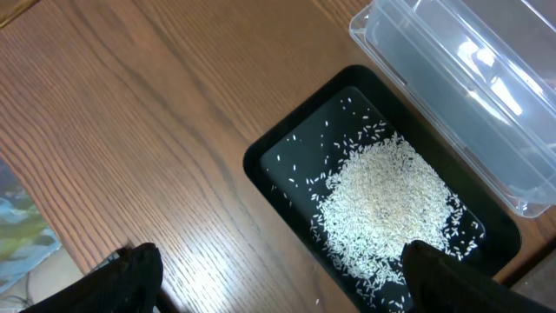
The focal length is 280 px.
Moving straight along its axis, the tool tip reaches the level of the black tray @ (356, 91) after 28.8 centimeters.
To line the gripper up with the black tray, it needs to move 9.7 centimeters to the right.
